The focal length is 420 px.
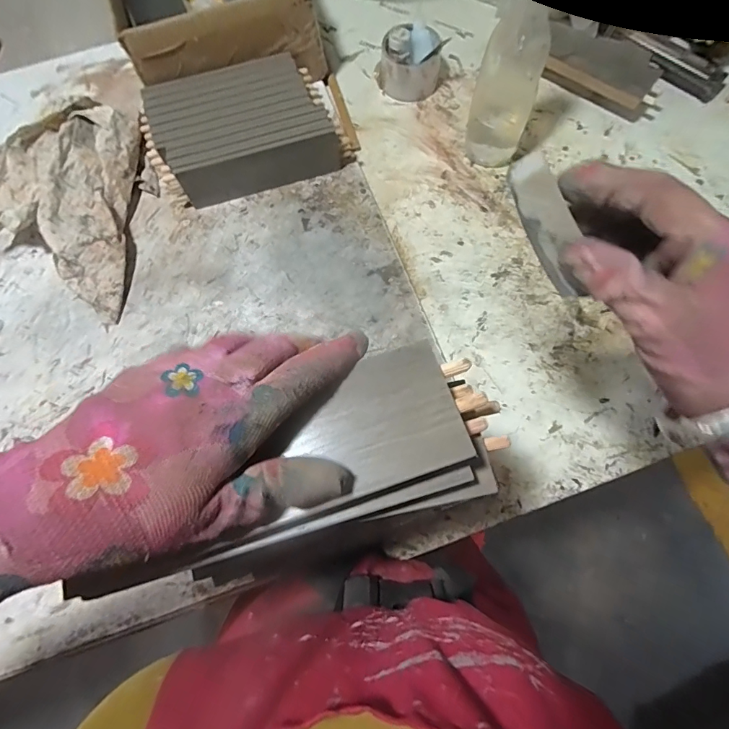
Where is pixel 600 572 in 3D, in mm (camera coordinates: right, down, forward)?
(667, 588, 1173)

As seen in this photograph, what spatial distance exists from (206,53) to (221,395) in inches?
22.05

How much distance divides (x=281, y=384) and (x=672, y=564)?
1.374 metres

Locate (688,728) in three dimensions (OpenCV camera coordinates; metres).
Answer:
(0.882, 0.992, 1.132)

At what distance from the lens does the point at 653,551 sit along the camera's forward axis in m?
1.138

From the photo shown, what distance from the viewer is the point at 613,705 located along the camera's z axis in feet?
3.603

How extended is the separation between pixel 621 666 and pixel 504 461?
1085 mm

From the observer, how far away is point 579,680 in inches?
43.34

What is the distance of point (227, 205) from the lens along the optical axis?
564 millimetres

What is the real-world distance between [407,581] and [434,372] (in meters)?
0.191

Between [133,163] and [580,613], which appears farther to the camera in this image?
[580,613]

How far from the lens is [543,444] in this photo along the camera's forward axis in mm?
454

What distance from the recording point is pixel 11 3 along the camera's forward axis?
68.6 centimetres

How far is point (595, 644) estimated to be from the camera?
3.701 ft

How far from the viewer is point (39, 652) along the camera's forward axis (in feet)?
1.340

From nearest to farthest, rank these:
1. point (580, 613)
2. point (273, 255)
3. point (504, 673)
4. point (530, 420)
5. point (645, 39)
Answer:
1. point (504, 673)
2. point (530, 420)
3. point (273, 255)
4. point (645, 39)
5. point (580, 613)

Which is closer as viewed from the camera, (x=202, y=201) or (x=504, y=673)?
(x=504, y=673)

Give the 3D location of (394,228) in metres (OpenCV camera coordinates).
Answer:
(0.040, -0.183, 0.560)

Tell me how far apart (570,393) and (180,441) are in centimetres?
43.6

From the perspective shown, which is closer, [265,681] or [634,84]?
[265,681]

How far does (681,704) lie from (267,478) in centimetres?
161.7

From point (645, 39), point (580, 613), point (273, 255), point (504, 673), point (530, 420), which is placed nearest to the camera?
point (504, 673)

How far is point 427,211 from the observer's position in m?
0.566
